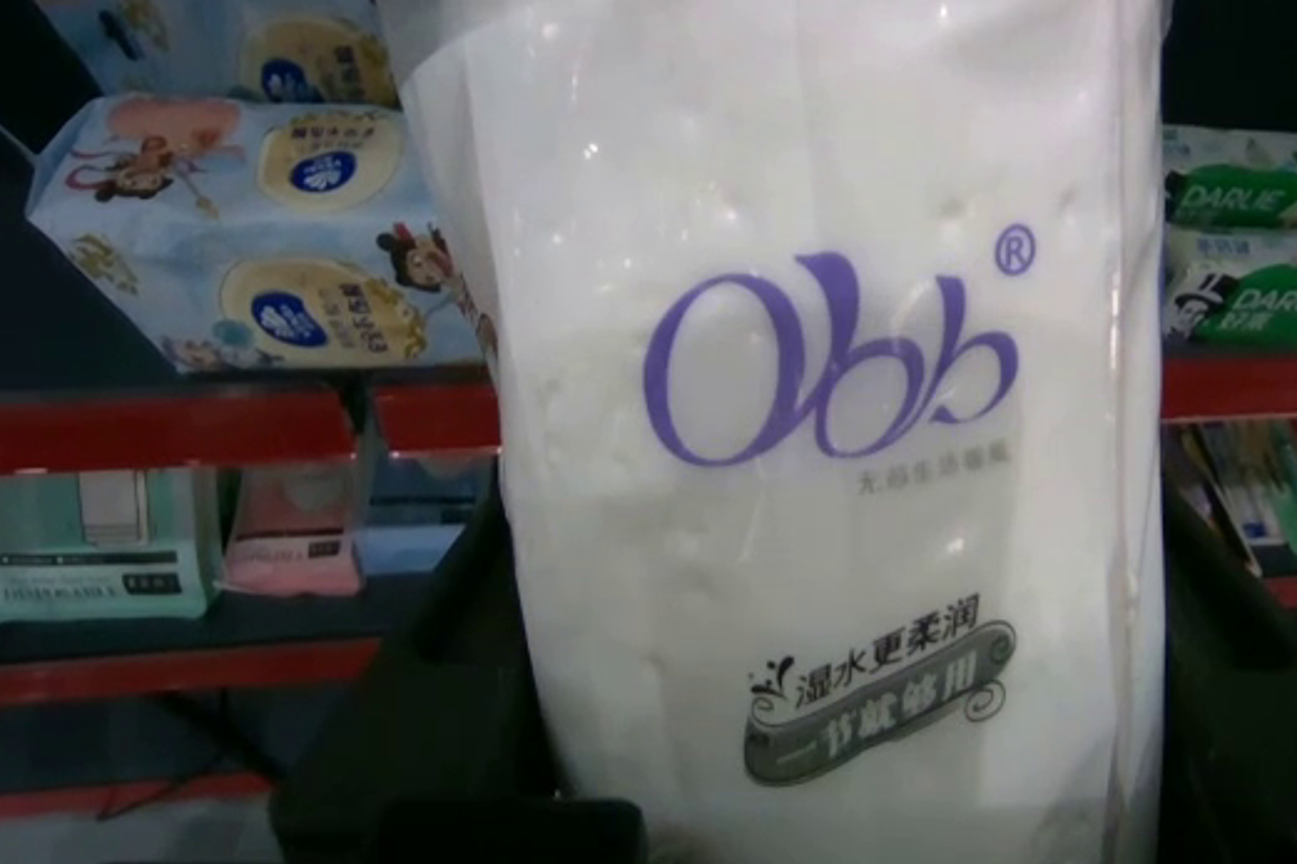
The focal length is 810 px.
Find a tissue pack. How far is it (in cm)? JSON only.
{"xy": [240, 212], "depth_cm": 30.0}
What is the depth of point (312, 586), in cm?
73.5
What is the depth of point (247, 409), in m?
0.380
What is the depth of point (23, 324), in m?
0.389
